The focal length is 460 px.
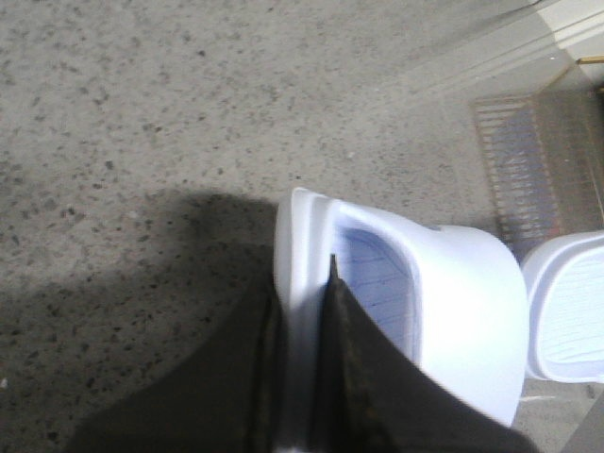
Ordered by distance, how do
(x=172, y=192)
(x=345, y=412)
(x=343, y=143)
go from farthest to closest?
1. (x=343, y=143)
2. (x=172, y=192)
3. (x=345, y=412)

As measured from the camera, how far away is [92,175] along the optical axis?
0.501 ft

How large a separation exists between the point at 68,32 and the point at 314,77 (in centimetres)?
13.8

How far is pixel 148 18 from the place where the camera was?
0.611 feet

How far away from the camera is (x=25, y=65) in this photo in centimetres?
14.5

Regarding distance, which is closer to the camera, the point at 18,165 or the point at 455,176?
the point at 18,165

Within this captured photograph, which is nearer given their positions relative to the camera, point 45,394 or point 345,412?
point 345,412

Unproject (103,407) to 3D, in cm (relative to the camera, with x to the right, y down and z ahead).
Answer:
(-5.9, 6.0, 13.8)

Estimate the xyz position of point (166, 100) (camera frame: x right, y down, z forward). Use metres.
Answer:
(-0.053, -0.041, 0.182)

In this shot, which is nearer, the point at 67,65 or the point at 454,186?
the point at 67,65

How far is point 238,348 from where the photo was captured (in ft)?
0.27

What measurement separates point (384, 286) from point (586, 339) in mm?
183

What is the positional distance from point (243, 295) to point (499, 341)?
123 mm

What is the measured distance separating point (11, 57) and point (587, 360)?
32.7 centimetres

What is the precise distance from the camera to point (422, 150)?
351 mm

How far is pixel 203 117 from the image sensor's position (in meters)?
0.19

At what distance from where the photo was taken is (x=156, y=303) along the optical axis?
0.16 metres

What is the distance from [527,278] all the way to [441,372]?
13.6cm

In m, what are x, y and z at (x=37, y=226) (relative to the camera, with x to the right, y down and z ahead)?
(-0.078, 0.006, 0.137)

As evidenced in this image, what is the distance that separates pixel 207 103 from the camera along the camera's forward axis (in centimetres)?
19.8

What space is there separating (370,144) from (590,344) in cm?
17.9

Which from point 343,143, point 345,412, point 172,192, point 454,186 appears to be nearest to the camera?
point 345,412

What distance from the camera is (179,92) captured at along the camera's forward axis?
0.617 ft
